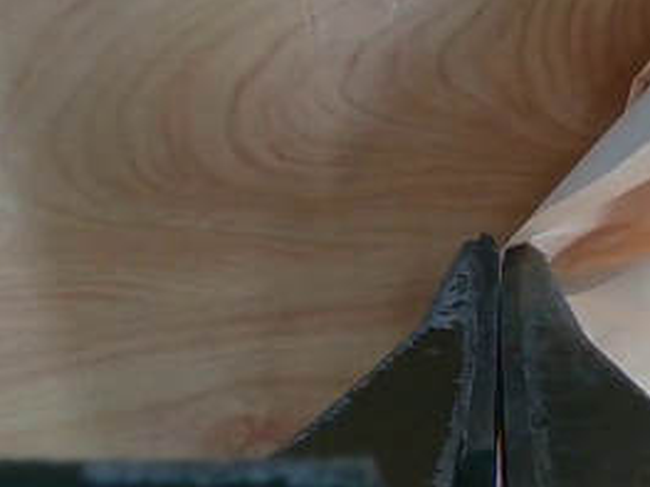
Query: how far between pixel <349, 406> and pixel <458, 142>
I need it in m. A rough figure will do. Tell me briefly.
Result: Just about 0.07 m.
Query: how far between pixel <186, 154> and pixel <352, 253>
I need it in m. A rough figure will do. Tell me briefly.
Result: Just about 0.03 m.
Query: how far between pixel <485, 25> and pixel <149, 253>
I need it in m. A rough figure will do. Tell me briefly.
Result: Just about 0.06 m.
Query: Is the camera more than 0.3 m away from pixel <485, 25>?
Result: No
